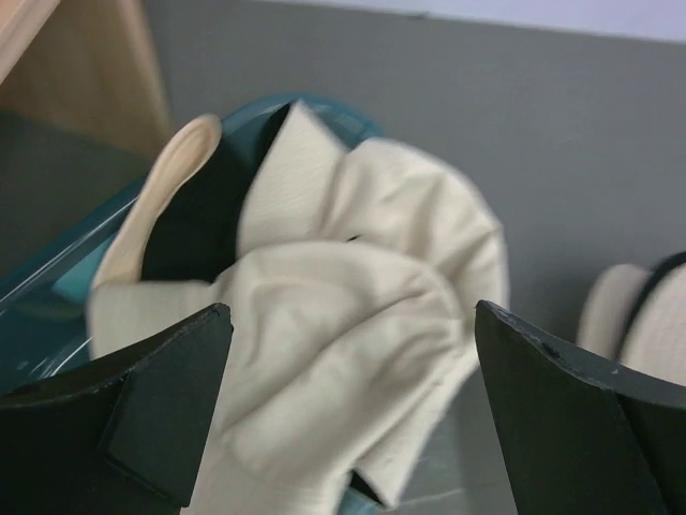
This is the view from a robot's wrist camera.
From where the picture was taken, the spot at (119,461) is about 8.0 cm away.
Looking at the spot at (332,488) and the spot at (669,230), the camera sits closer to the spot at (332,488).
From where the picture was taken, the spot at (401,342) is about 27.8 cm away.
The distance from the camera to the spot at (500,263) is 30.6 cm.
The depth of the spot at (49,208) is 34.2 cm.
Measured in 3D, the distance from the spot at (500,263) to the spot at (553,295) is 16.0 cm.
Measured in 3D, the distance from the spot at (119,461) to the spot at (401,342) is 21.4 cm.
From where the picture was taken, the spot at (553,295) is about 42.7 cm away.
